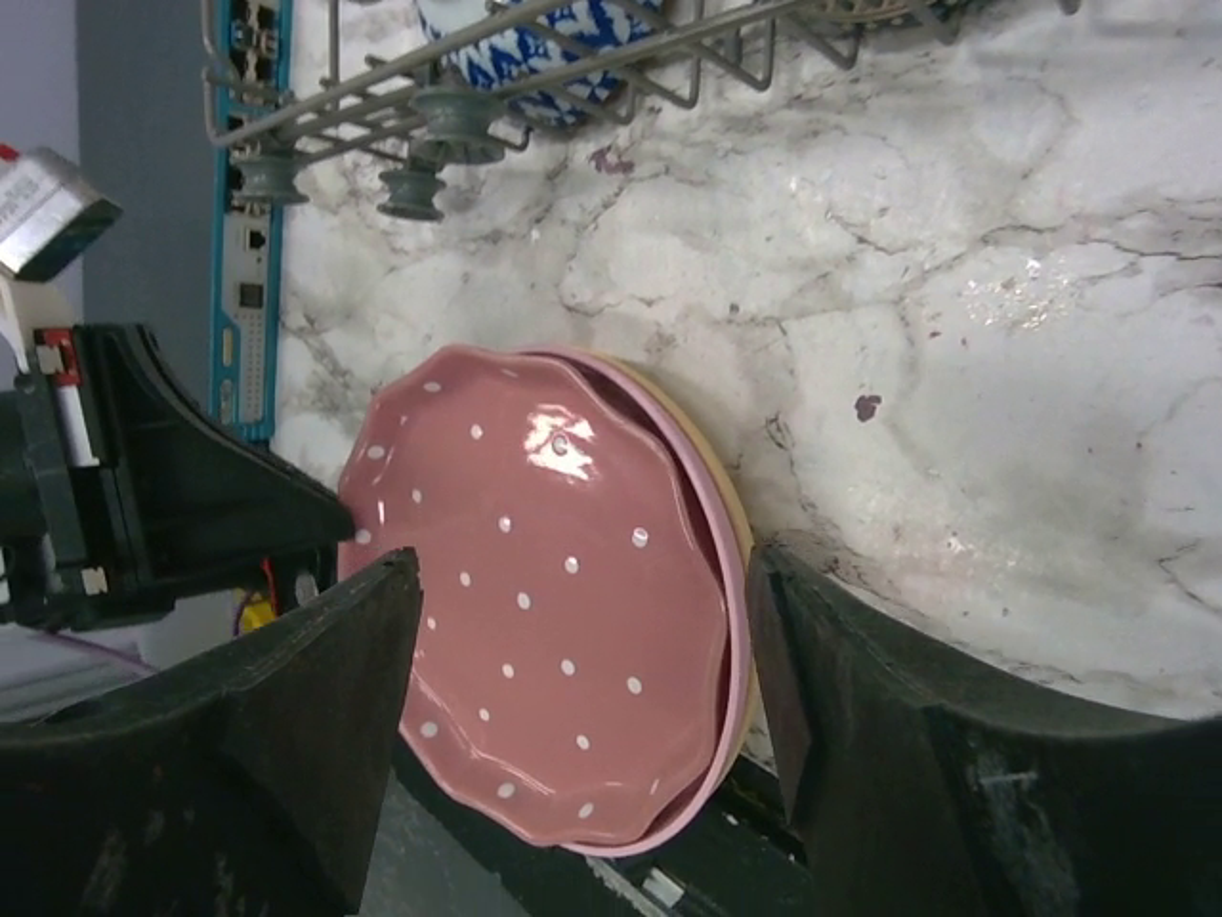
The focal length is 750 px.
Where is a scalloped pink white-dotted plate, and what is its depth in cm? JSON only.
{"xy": [562, 711], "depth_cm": 29.8}
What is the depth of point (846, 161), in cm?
23.7
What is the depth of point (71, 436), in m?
0.261
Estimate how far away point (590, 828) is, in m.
0.281
